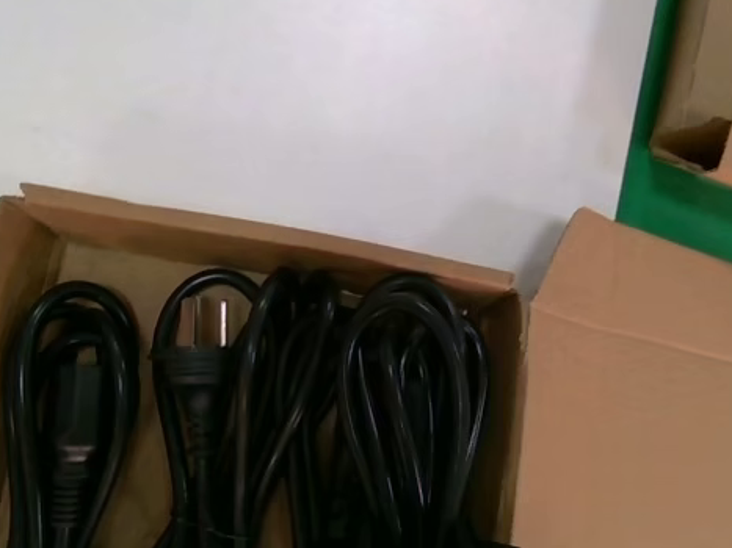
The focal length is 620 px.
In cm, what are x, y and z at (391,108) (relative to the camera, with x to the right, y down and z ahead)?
(1.2, -7.6, 28.7)

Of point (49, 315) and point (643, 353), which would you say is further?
point (643, 353)

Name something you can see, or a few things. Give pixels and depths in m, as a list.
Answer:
- plug (196, 338): 0.231 m

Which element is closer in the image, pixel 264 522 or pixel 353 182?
pixel 264 522

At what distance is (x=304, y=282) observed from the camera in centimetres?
24.0

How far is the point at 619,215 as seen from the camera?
0.30 metres

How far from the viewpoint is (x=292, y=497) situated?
0.23m

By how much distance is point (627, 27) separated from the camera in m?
0.32

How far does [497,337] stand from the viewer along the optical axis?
238 millimetres

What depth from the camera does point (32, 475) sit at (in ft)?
0.70

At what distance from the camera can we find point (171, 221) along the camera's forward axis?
20.7cm

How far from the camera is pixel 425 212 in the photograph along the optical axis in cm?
28.2

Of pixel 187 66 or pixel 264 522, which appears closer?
pixel 264 522

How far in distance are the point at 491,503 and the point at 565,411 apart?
0.04 meters

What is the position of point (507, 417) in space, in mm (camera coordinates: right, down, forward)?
(52, 53, 224)

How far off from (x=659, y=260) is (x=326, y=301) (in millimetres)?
149

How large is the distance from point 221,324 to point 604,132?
0.21 metres

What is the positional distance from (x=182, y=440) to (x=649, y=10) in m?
0.31
